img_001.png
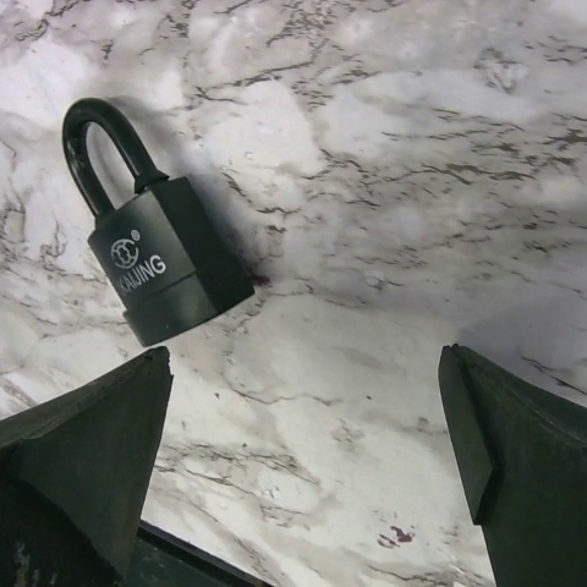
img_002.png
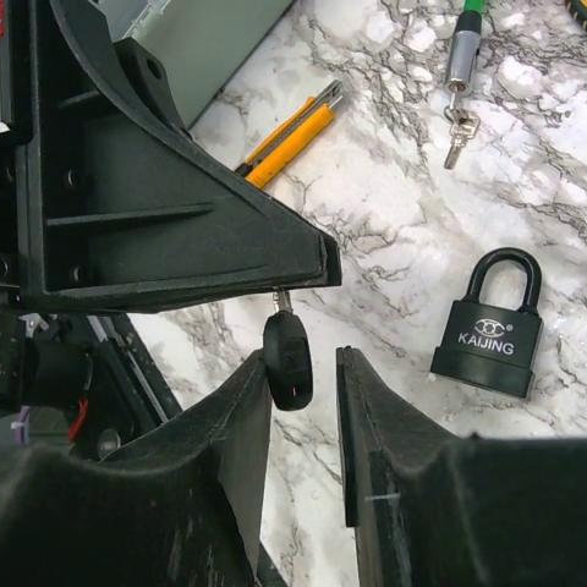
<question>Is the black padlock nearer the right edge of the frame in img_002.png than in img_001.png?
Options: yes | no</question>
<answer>yes</answer>
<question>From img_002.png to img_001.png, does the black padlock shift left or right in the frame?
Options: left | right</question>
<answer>left</answer>
